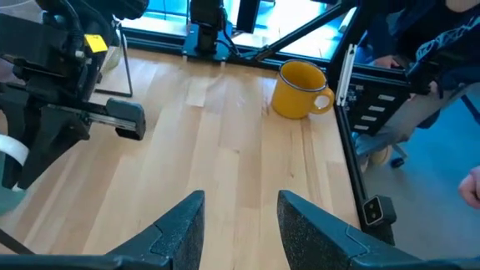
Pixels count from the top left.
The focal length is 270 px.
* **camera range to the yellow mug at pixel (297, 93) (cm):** 59.9
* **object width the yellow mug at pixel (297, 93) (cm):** 13.7
